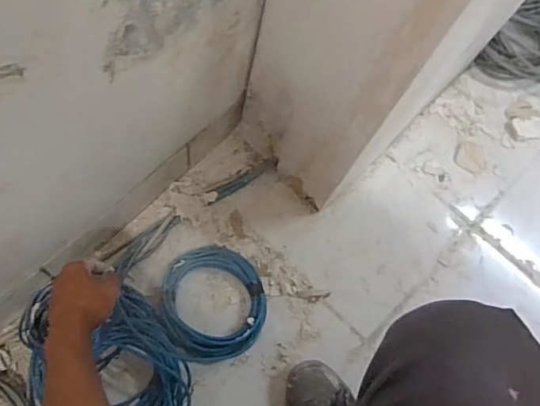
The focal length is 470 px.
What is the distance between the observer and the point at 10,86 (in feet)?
1.24

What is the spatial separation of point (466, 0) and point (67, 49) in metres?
0.34

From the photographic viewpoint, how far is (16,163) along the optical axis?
1.472 ft

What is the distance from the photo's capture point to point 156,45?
19.99 inches

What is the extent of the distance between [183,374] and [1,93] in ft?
1.56

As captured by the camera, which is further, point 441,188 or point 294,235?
point 441,188

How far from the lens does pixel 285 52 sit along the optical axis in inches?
25.40

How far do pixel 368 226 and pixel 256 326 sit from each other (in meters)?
0.28

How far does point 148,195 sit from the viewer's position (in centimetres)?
80.1

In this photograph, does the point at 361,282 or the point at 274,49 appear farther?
the point at 361,282

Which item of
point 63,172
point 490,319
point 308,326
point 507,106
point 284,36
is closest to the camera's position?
point 490,319

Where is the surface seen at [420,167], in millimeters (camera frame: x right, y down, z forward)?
(277, -64, 939)

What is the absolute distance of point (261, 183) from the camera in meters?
0.88

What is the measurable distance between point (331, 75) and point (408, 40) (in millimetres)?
123

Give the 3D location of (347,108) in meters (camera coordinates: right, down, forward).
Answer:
(0.096, -0.119, 0.637)

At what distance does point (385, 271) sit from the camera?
2.793 feet

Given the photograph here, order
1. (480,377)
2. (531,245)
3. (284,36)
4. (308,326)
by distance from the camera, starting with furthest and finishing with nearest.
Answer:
(531,245) > (308,326) > (284,36) > (480,377)

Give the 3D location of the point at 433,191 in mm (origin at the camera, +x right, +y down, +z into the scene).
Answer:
(297, -19, 923)

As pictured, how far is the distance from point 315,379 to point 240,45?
0.49 metres

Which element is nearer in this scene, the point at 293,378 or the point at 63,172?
the point at 63,172

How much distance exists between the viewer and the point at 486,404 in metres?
0.33

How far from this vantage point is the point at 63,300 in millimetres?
512

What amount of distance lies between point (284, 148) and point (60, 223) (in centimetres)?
38.2
